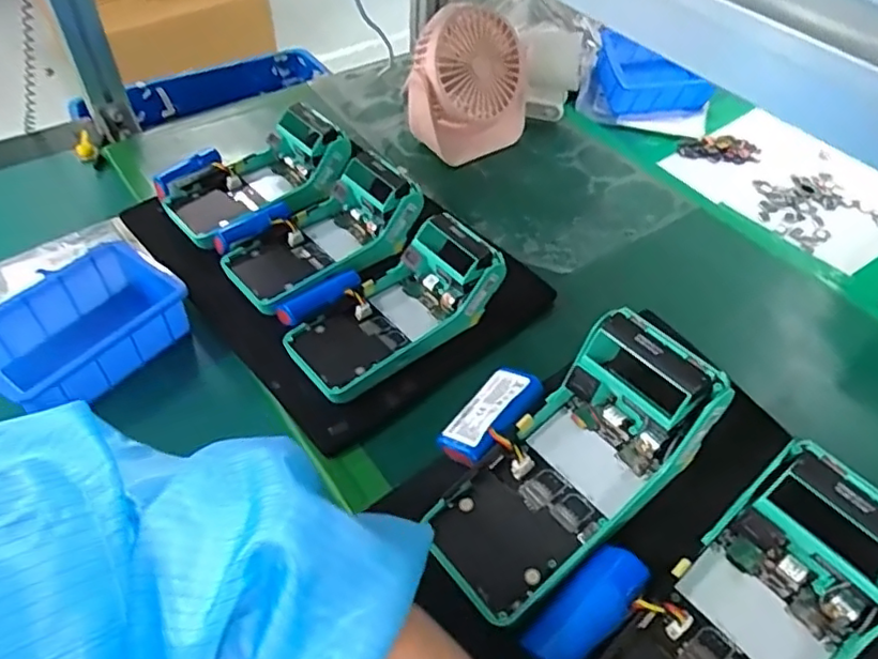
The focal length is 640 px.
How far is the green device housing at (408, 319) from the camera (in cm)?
50.4
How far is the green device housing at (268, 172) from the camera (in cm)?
59.7
